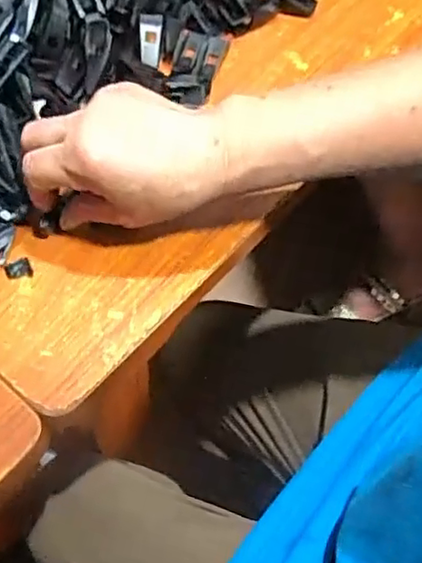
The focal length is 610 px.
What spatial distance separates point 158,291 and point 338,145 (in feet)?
0.461

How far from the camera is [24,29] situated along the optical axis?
478mm

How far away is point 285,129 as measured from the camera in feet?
1.207

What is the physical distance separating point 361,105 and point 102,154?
144 mm

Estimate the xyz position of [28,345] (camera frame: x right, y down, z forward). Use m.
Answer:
(-0.123, 0.043, 0.391)

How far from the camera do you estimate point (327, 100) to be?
0.370 m

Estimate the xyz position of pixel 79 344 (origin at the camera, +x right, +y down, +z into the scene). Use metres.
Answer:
(-0.089, 0.043, 0.394)

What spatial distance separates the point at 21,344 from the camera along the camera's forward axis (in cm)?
39.1

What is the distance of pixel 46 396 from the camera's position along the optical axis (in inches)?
14.72

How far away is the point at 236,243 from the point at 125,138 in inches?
4.70

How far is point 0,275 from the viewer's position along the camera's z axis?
0.415m

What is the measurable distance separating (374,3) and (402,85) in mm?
225

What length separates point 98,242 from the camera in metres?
0.433

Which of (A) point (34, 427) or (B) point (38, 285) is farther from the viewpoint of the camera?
(B) point (38, 285)

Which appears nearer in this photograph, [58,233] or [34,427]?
[34,427]

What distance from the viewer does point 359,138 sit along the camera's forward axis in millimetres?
365

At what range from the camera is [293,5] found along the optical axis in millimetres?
546

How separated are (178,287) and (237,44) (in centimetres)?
22.1

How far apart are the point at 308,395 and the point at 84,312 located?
9.35 inches

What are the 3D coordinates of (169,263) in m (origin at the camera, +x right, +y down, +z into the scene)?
(-0.031, -0.010, 0.429)
